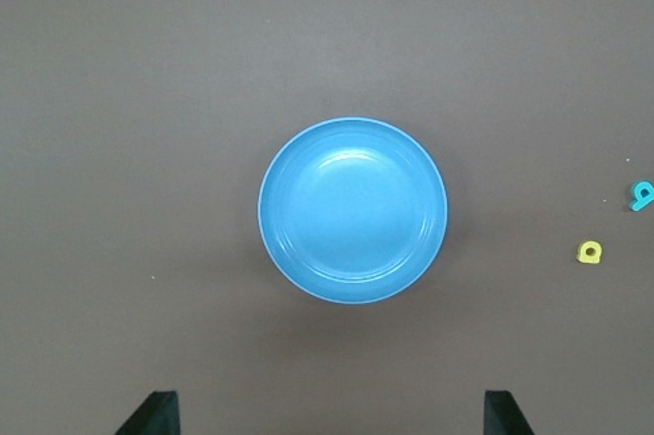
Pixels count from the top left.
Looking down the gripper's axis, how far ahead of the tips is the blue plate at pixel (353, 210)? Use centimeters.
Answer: 39.8 centimeters from the fingertips.
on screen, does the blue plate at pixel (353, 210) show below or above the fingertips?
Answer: The blue plate at pixel (353, 210) appears above the fingertips in the photo.
